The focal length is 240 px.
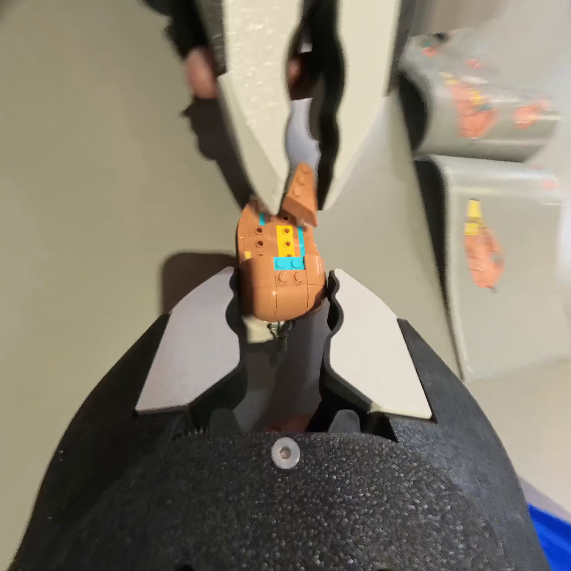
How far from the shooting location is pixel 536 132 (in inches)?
8.08

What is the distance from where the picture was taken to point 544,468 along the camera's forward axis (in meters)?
0.178

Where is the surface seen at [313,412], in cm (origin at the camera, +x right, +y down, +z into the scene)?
(1.6, 7.6, 14.3)

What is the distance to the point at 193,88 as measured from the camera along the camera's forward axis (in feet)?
0.336

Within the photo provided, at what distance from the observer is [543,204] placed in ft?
0.659

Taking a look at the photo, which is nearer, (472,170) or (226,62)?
(226,62)

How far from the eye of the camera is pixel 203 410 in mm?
64

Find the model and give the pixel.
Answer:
(278, 296)

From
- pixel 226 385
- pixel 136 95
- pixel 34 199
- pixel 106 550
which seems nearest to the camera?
pixel 106 550

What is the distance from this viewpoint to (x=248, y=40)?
8.3cm

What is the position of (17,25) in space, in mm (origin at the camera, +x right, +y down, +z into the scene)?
(-159, -154, 142)

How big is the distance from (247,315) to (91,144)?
136mm

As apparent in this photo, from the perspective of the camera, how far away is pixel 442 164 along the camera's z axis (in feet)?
0.588

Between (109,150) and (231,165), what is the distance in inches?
2.79

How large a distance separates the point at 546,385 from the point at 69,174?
368 mm

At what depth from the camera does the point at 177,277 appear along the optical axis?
0.138 metres

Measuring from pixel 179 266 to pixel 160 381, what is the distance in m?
0.086

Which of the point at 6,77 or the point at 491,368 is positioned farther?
the point at 491,368
